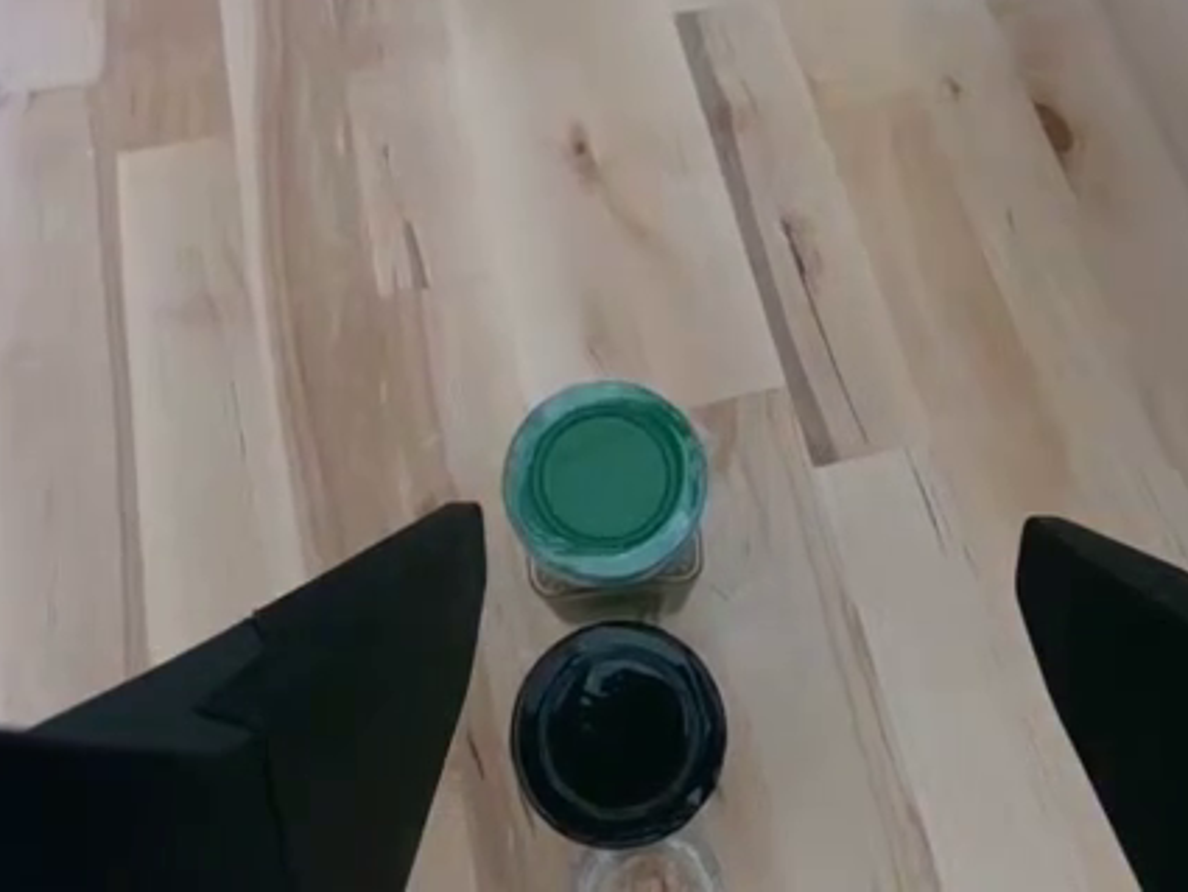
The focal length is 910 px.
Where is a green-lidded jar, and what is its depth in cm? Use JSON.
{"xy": [605, 476], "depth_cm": 19.8}
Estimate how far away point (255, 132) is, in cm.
34.6
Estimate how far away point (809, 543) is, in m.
0.30
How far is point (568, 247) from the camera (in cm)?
33.5
